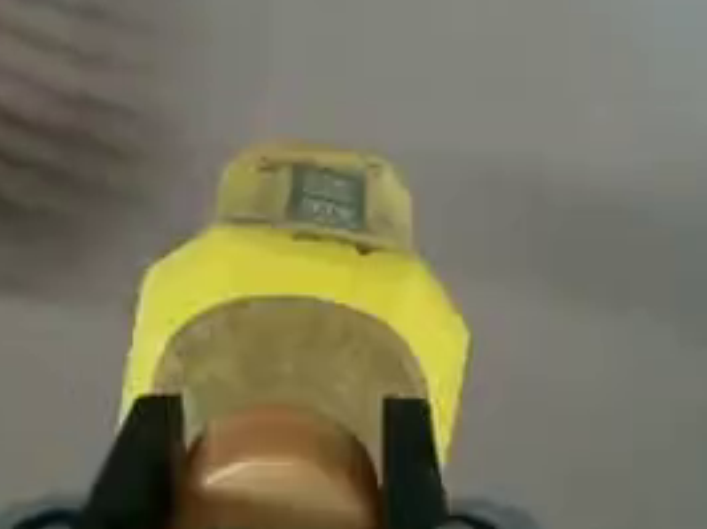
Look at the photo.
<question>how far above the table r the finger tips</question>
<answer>40.3 cm</answer>
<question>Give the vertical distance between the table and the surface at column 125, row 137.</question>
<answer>0.0 cm</answer>
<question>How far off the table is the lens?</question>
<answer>55.2 cm</answer>
